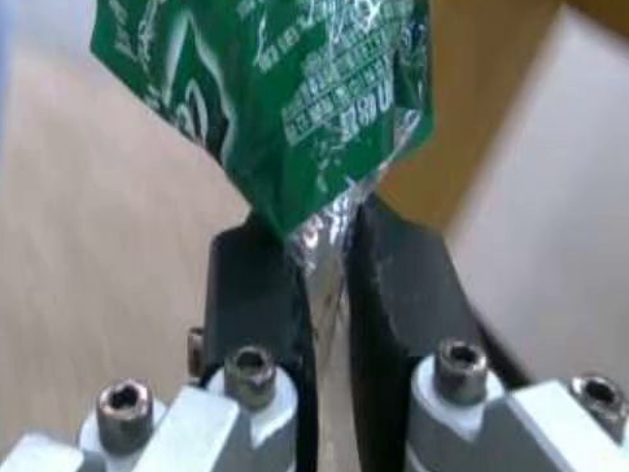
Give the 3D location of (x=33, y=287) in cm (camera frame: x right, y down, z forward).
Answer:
(-36.2, 4.9, 78.7)

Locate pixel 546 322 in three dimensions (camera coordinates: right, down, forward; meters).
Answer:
(0.498, 0.139, 1.416)

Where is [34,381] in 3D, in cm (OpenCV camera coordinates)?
(-31.1, 12.2, 67.9)

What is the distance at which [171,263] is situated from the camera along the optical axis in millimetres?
1022

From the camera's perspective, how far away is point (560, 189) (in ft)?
4.696

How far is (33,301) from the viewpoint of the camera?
76.7cm

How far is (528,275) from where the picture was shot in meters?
1.465

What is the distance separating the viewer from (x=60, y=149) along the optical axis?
3.561ft

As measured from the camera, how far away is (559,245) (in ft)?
4.661

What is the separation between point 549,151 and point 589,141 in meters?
0.088

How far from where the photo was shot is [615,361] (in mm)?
1306

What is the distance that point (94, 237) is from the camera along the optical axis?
0.950m

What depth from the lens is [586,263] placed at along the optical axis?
1370 mm
